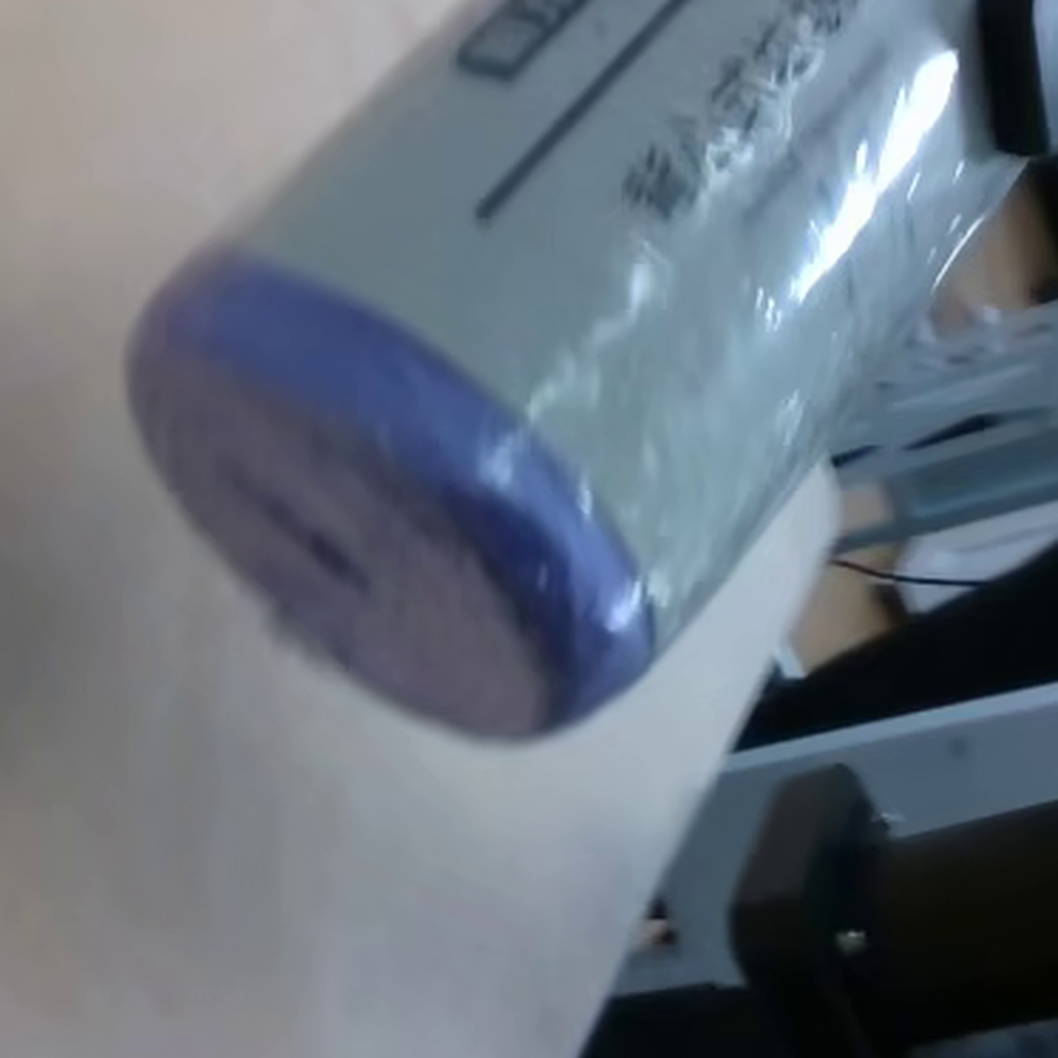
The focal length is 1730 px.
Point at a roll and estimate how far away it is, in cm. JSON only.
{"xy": [588, 248], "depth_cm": 17.3}
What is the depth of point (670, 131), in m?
0.180
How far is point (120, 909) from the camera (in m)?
0.352
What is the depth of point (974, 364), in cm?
111.4
